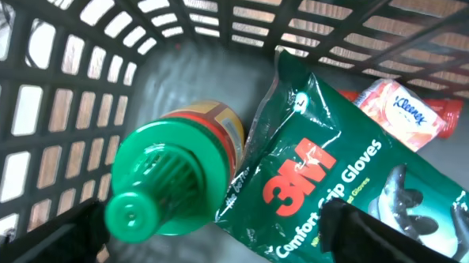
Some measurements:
| end effector tip to the basket at <181, 36> distance | 17.0 cm |
